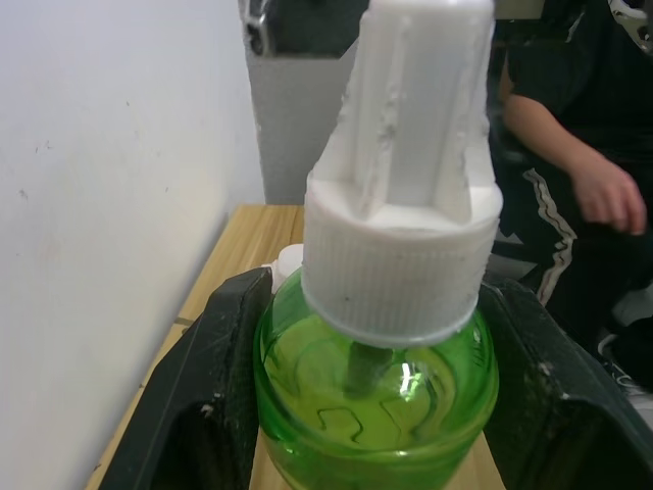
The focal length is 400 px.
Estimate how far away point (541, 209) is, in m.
0.86
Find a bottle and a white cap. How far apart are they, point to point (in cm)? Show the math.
Bottle: pixel (378, 377), depth ≈ 6.2 cm
White cap: pixel (404, 201), depth ≈ 5.6 cm
Offset in the image plane ≈ 2.7 cm
Depth offset = 6.2 − 5.6 = 0.6 cm
Straight-line distance = √(offset in the image plane² + depth offset²) = √(2.7² + 0.6²) = 2.8 cm
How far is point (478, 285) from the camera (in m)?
0.06
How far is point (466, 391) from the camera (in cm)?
6.4
